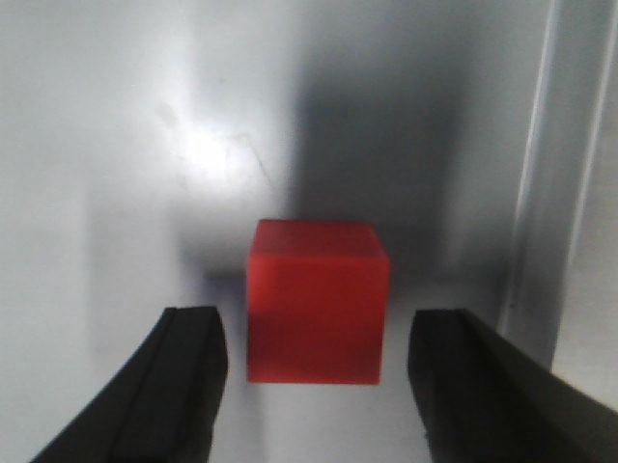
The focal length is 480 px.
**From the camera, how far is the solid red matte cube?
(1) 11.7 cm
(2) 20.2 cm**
(1)

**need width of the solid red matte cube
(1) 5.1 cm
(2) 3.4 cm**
(2)

